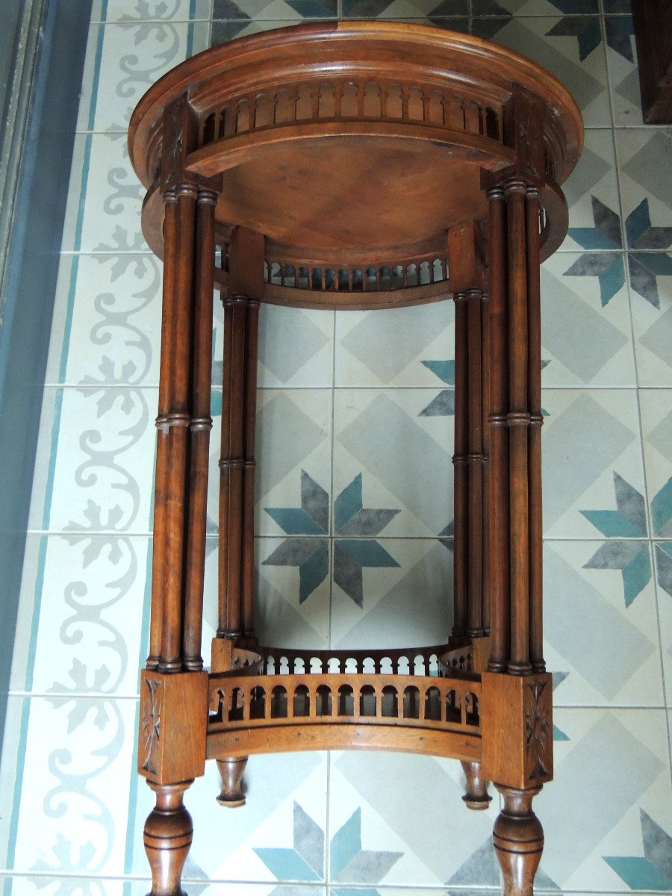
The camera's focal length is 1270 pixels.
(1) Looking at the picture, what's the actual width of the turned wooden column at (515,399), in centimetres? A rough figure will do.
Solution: Around 4 centimetres
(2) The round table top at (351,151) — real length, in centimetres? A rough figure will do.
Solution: Around 41 centimetres
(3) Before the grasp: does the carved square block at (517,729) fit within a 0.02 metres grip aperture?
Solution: Nope
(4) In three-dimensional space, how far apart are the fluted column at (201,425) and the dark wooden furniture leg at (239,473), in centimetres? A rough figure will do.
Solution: Around 25 centimetres
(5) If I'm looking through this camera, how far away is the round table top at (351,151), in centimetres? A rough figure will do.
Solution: Around 122 centimetres
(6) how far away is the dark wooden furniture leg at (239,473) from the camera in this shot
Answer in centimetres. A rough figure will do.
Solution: Around 138 centimetres
